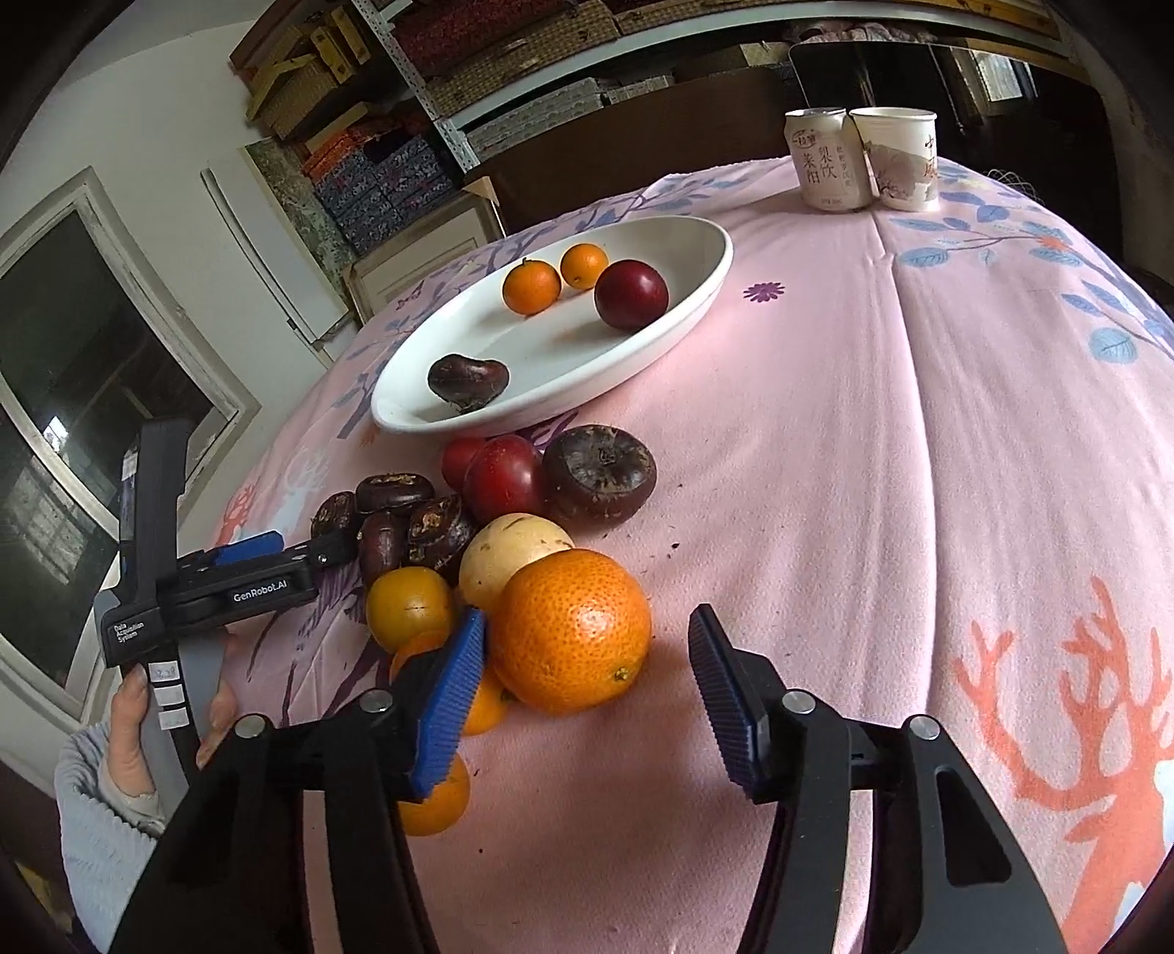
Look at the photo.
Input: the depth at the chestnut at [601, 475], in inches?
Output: Roughly 6.3 inches.
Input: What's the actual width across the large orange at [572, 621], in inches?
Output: Roughly 1.8 inches.
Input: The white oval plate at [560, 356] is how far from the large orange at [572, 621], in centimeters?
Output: Roughly 19.3 centimeters.
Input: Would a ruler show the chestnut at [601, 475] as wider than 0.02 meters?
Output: Yes.
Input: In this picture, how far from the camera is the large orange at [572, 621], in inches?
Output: Roughly 4.2 inches.
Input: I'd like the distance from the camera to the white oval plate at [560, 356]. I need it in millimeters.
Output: Roughly 262 millimeters.
